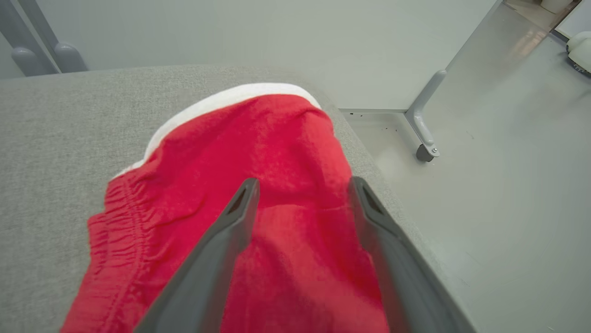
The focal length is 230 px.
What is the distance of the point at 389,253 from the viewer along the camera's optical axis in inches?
2.81

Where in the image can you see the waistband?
(106, 240)

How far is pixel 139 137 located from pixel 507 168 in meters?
1.15

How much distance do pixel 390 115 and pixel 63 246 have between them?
992 millimetres

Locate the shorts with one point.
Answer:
[258, 138]

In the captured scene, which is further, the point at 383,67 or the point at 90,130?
the point at 383,67

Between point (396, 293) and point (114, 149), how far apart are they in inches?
8.55

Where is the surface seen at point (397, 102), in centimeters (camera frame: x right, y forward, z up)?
(34.6, 76.1, 21.2)

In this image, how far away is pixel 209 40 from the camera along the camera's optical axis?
49.4 cm

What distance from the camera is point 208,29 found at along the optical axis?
1.560 ft

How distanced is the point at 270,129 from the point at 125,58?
53.2 centimetres

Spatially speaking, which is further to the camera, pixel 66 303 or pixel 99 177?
pixel 99 177

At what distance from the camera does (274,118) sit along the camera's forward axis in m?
0.14

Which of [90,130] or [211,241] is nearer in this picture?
[211,241]

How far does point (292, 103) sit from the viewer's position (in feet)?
0.48

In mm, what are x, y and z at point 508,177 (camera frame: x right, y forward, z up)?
(789, 810, -44)

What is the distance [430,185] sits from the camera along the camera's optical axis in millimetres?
710

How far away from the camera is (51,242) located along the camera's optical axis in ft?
0.44

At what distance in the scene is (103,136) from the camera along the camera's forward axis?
0.612ft
